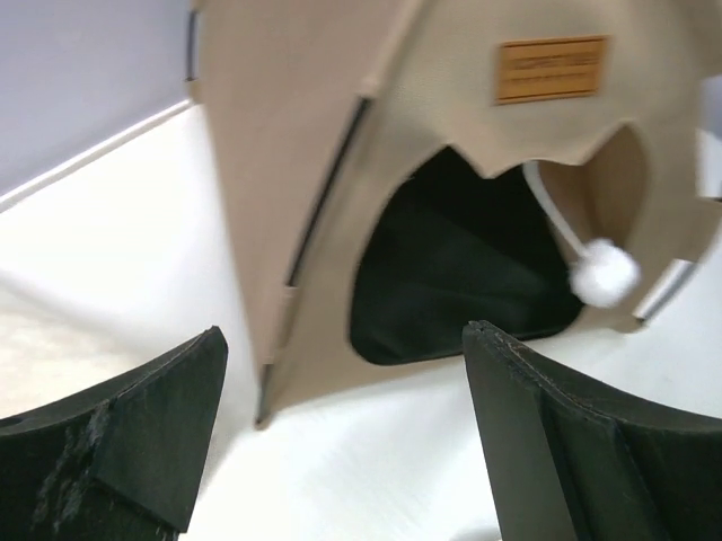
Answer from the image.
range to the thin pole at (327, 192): 22.6 cm
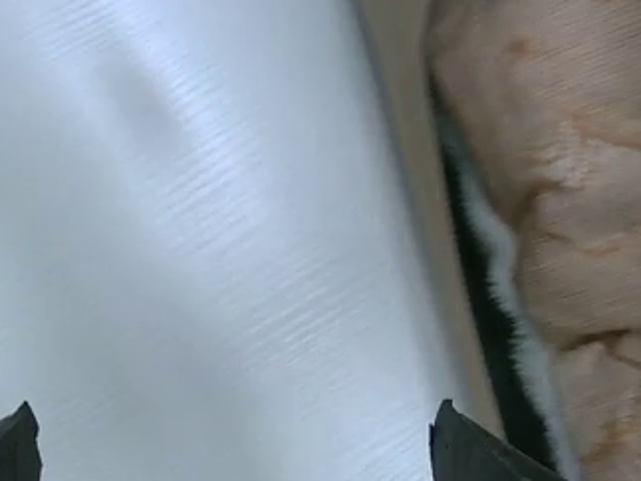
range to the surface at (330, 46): 37.3 cm
